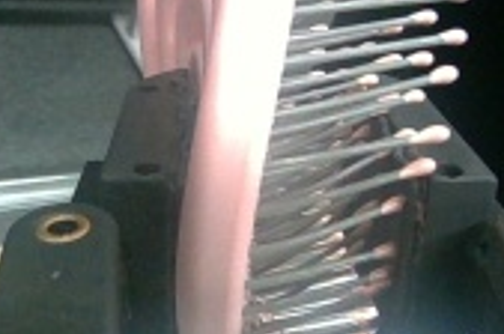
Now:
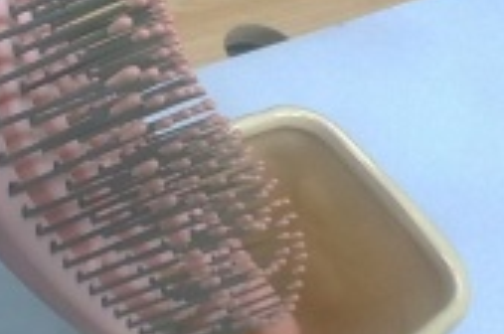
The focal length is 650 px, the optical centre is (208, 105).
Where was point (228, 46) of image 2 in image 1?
hidden
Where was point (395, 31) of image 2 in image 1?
hidden
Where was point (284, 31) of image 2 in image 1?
hidden
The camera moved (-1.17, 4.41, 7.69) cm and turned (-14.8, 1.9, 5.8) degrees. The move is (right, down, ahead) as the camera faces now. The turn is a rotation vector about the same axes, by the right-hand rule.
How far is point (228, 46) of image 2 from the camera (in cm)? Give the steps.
In image 1: hidden, so can't triangulate
Estimated depth ≈ 41.2 cm
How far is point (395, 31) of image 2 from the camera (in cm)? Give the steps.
In image 1: hidden, so can't triangulate
Estimated depth ≈ 43.1 cm
